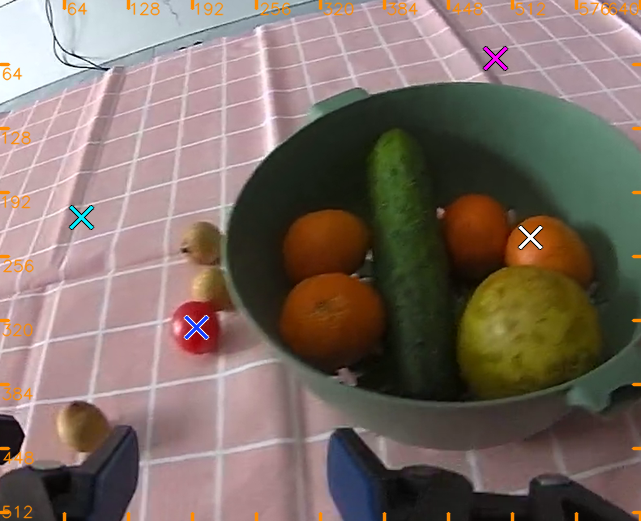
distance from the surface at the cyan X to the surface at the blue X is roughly 186 millimeters
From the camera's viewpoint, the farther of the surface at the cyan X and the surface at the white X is the surface at the cyan X.
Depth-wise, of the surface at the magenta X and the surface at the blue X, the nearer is the surface at the blue X.
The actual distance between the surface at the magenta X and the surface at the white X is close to 266 millimeters.
